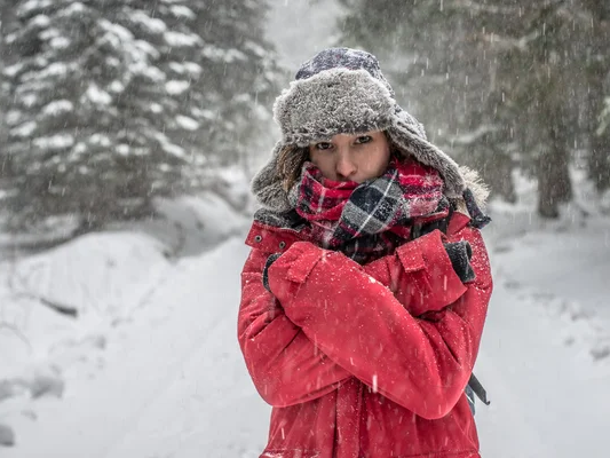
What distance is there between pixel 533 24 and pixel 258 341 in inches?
243

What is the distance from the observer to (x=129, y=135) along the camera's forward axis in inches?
511

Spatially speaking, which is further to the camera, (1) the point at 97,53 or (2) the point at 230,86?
(2) the point at 230,86

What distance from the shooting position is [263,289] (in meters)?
1.61

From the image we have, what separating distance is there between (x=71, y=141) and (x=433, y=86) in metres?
8.03

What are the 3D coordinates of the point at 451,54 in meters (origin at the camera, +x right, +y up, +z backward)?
(2.41, 2.87, -8.72)

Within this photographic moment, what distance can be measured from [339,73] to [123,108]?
1265 centimetres

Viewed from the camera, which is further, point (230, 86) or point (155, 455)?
point (230, 86)

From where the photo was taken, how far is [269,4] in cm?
1949

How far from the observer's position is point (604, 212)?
46.4 ft

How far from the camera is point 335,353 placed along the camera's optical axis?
1.36 m

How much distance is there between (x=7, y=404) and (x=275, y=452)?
3.57 metres

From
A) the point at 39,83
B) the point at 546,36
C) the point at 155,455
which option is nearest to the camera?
the point at 155,455

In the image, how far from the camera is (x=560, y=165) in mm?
11846

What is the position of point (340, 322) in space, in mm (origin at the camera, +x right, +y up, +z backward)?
(90, -236, -1343)

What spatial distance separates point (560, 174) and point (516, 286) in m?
5.23

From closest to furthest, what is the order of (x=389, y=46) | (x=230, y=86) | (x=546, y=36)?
(x=546, y=36) → (x=389, y=46) → (x=230, y=86)

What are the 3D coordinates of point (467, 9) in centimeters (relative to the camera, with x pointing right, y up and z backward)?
(216, 291, -704)

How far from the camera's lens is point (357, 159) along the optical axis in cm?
159

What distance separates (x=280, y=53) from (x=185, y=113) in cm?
618

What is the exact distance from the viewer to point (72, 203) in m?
12.9

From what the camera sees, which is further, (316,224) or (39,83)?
(39,83)

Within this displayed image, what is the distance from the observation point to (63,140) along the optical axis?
12.0 m
